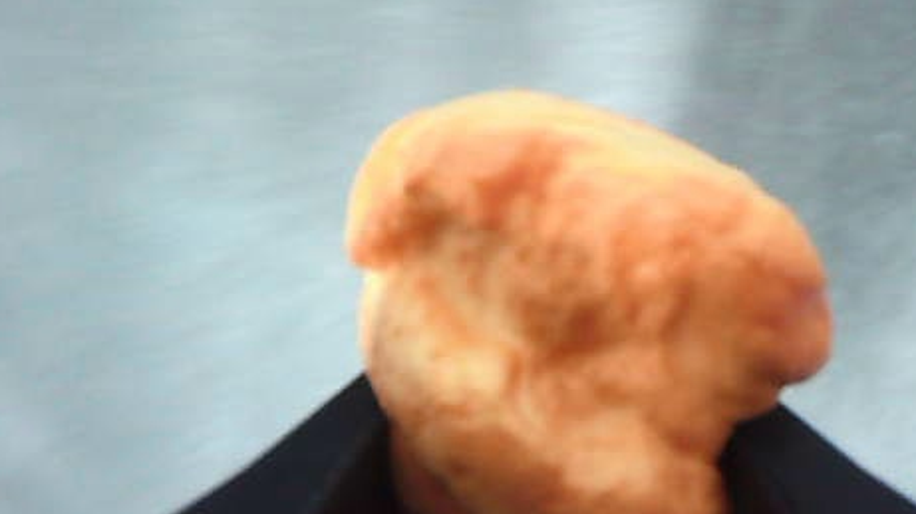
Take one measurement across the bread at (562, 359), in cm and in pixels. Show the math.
Actual size ≈ 4.5 cm
Edge pixels: (364, 359), (825, 359)
Size in the image = 825 − 364 = 461 px
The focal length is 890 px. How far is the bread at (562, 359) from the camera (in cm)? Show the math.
Distance from the camera = focal length × actual size ÷ size in the image = 890 × 4.5 ÷ 461 = 8.7 cm
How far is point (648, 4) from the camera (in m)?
0.211
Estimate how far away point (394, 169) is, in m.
0.089
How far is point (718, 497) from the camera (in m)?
0.088
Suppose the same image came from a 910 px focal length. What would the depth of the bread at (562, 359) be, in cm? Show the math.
Distance from the camera = focal length × actual size ÷ size in the image = 910 × 4.5 ÷ 461 = 8.9 cm
